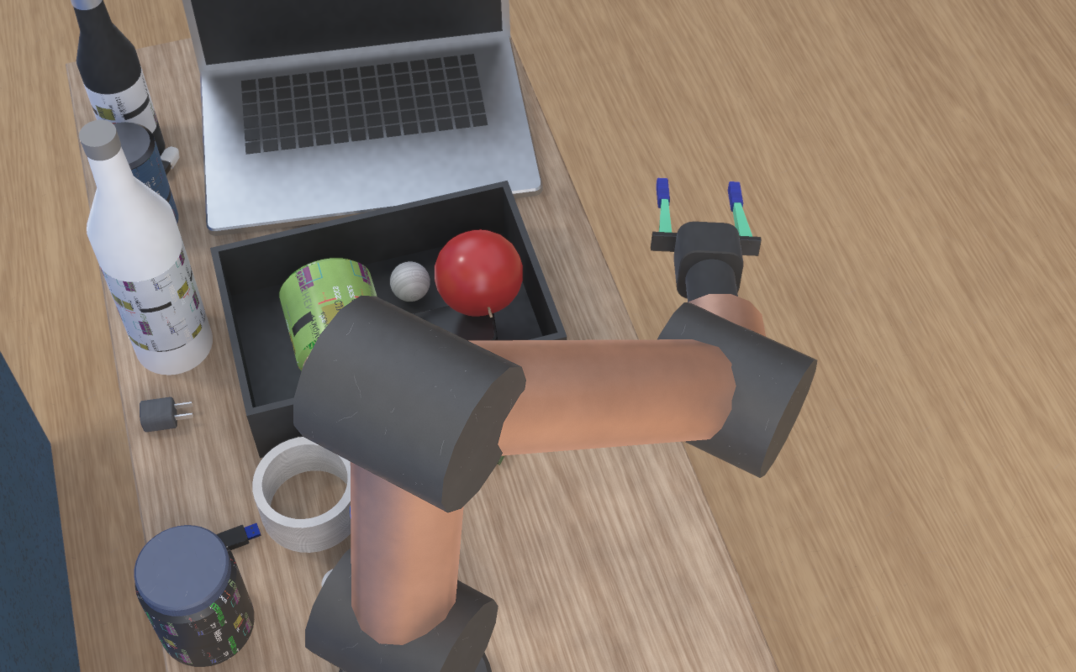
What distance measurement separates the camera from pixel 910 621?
206.5cm

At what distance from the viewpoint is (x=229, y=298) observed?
1.37 meters

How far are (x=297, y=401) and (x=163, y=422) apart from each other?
0.52 metres

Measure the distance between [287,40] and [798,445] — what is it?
1.05m

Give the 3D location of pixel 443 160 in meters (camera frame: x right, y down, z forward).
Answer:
(-0.101, -0.188, 1.543)

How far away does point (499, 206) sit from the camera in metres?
1.46

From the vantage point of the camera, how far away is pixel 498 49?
1639 mm

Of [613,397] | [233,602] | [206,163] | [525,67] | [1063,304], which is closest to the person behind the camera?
[613,397]

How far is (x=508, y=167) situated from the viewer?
1537mm

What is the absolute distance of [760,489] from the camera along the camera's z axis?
2.19m

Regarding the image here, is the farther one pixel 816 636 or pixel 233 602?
pixel 816 636

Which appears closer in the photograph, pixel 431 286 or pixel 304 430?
pixel 304 430

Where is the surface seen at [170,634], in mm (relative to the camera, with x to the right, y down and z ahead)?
(-299, 243, 1170)

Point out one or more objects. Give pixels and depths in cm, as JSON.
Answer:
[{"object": "laptop", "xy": [354, 107], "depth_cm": 158.7}]

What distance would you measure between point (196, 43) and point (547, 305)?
54.1 centimetres

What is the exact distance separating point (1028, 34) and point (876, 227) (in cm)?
59.5

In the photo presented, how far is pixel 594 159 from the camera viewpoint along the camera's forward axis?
101.28 inches

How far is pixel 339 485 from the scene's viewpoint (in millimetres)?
1329
